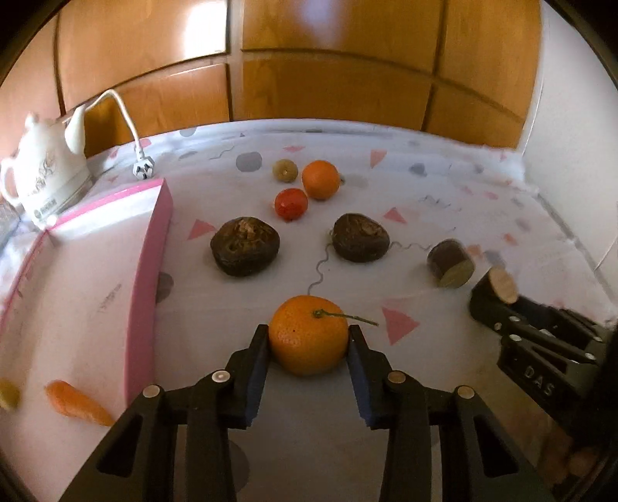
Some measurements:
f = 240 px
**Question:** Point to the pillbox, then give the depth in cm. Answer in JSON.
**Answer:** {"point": null, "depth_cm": null}

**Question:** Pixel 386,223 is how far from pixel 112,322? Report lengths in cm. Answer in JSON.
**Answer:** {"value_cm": 24}

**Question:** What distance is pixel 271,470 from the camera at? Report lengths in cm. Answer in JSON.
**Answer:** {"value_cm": 8}

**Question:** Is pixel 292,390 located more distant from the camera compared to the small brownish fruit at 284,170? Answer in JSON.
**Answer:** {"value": false}

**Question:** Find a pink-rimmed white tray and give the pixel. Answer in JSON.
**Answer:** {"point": [148, 270]}

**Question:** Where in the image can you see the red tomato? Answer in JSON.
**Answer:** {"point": [291, 203]}

